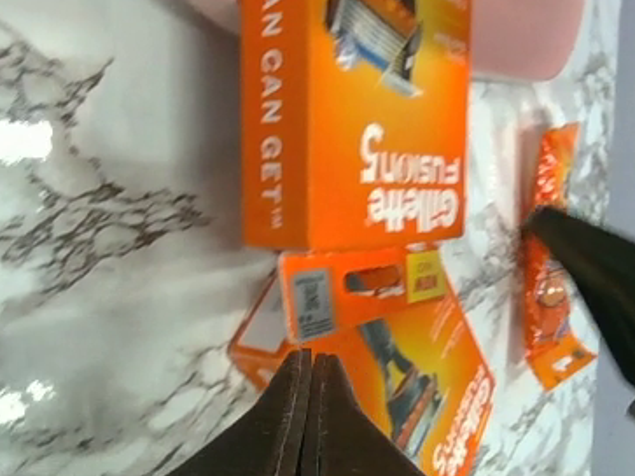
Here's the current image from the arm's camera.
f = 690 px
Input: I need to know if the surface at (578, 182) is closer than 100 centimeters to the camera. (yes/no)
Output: yes
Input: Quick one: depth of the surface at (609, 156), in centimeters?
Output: 65.8 centimeters
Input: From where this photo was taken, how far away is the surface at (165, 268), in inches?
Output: 8.3 inches
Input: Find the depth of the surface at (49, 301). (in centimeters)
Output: 18.0 centimeters
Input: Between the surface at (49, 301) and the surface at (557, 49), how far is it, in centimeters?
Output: 34.1 centimeters
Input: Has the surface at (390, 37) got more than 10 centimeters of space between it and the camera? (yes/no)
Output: yes
